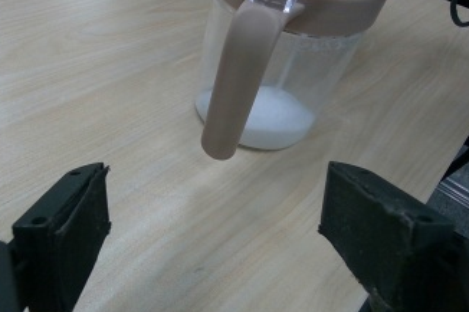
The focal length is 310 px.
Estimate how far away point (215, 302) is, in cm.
13.1
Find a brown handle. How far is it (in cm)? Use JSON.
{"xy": [258, 22], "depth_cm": 11.1}
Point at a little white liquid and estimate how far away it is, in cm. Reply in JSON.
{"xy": [281, 118], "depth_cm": 17.1}
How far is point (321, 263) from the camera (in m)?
0.149
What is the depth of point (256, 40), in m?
0.113
